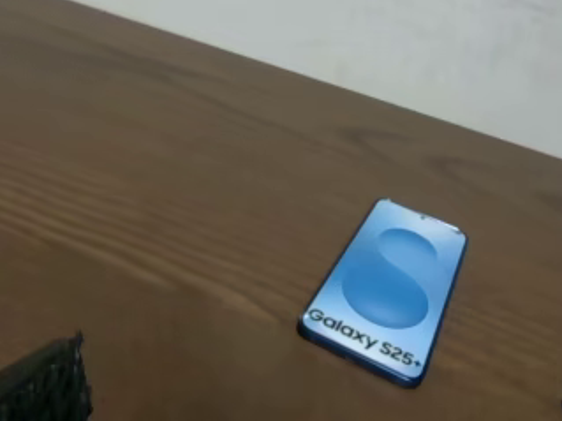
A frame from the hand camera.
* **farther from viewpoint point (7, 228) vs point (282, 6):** Point (282, 6)
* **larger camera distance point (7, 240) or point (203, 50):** Point (203, 50)
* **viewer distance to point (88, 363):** 11.2 inches
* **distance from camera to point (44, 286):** 12.5 inches
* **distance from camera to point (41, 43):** 21.2 inches
